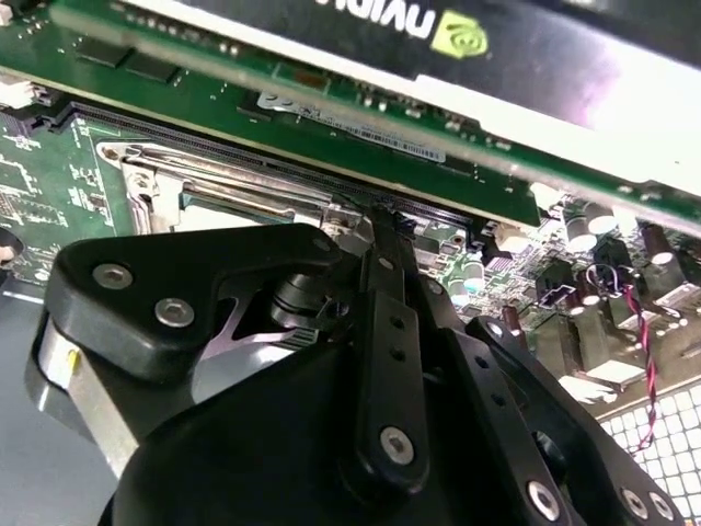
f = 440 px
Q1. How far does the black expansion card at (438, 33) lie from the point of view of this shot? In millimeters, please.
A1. 38

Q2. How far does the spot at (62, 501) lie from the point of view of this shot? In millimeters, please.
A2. 187

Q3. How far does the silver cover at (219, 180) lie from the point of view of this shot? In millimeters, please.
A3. 147

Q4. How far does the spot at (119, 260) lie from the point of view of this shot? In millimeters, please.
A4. 76

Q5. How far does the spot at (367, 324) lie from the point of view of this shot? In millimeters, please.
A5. 86

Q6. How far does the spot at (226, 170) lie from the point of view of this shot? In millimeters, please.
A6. 143

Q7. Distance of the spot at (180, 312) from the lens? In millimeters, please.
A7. 73

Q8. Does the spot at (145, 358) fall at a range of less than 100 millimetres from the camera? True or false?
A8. true

